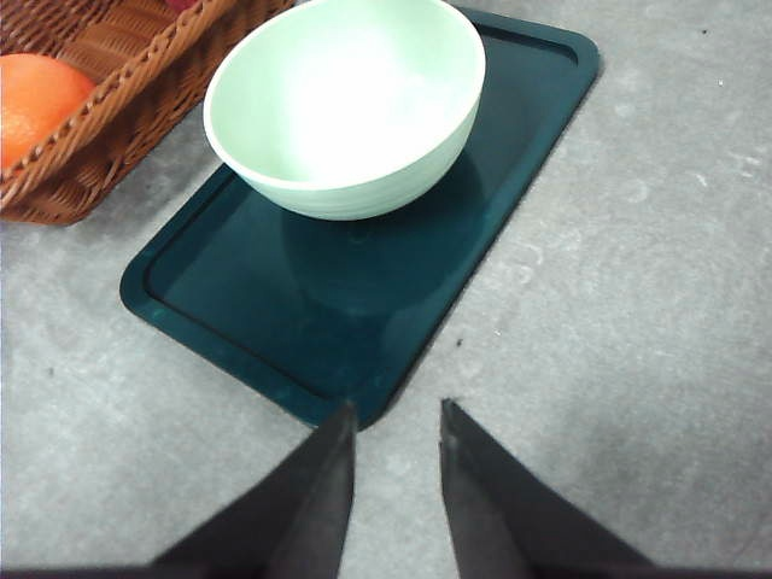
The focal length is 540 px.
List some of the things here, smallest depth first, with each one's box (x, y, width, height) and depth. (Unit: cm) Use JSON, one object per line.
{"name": "dark green tray", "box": [121, 11, 477, 415], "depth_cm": 26.2}
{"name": "brown wicker basket", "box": [0, 0, 293, 224], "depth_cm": 28.6}
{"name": "orange fruit", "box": [0, 53, 94, 115], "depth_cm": 29.1}
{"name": "light green bowl", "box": [204, 0, 281, 220], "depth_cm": 30.6}

